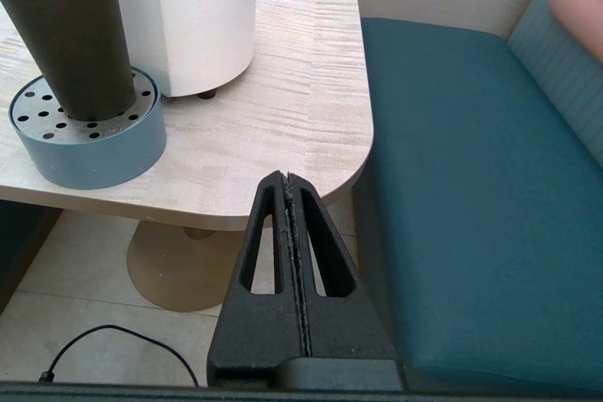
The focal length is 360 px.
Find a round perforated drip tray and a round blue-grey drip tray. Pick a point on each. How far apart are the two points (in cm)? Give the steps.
Round perforated drip tray: at (40, 120), depth ~ 29.0 cm
Round blue-grey drip tray: at (88, 153), depth ~ 27.9 cm
Difference in the image plane ~ 5.3 cm
Depth difference = 29.0 - 27.9 = 1.1 cm
Distance = sqrt(difference in the image plane**2 + depth difference**2) = sqrt(5.3**2 + 1.1**2) = 5.4 cm
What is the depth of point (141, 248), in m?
1.13
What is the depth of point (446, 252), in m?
0.64
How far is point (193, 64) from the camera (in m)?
0.35
